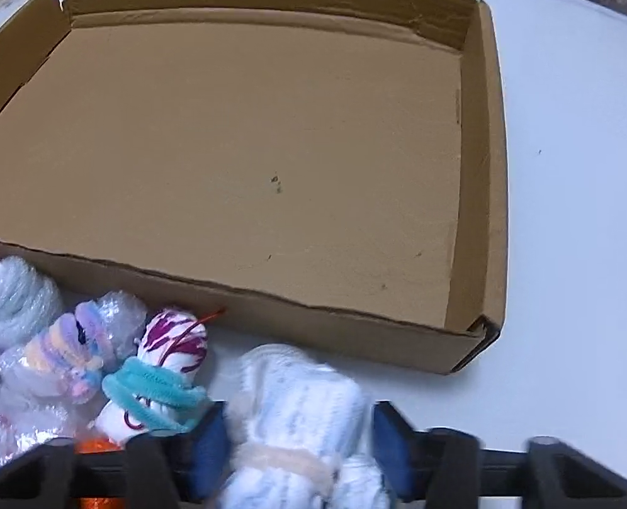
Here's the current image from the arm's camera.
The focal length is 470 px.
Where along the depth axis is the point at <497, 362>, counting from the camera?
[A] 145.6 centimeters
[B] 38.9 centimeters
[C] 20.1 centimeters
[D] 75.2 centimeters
[C] 20.1 centimeters
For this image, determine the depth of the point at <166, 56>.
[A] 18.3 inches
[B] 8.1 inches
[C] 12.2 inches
[C] 12.2 inches
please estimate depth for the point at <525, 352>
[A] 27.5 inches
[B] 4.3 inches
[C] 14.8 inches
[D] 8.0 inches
[D] 8.0 inches
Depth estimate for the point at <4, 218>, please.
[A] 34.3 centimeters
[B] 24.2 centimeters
[B] 24.2 centimeters
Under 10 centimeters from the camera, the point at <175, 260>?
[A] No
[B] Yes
[A] No
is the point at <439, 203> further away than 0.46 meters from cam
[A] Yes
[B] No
[B] No
